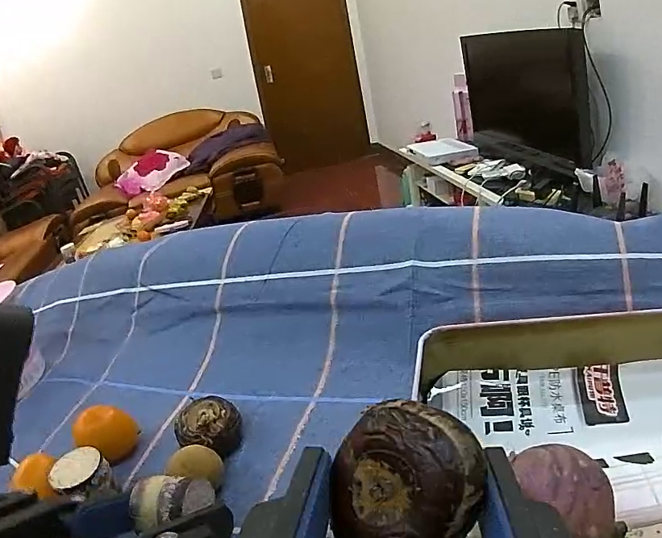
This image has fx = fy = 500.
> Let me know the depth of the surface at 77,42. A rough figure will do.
approx. 365 cm
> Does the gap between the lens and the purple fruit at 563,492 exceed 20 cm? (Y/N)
N
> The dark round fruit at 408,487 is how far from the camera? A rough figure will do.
approx. 10 cm
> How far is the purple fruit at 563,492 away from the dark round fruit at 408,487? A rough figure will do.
approx. 7 cm
